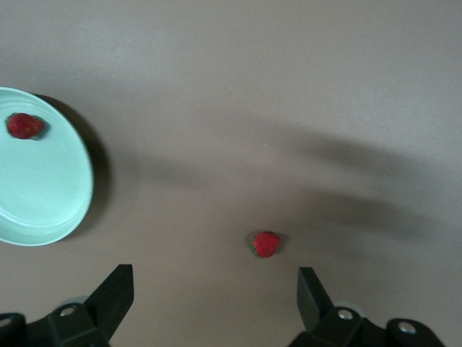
Dragging the plate located at x=40, y=188 to the left in the image: away from the centre or toward the centre?
(A) away from the centre (B) toward the centre
Answer: (A)
From the camera's view, does the berry add to the count of things on the gripper's right side?
(A) no (B) yes
Answer: (B)
